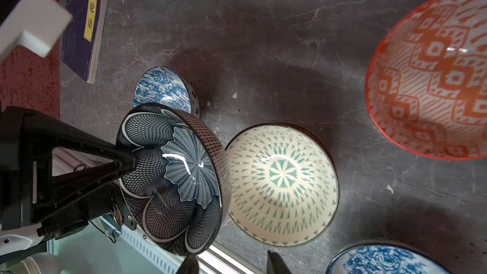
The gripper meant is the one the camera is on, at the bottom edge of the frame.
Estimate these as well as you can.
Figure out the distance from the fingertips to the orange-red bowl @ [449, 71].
25.0 cm from the fingertips.
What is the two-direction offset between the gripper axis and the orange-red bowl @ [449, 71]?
It's 20.0 cm right and 6.6 cm up in the gripper's frame.
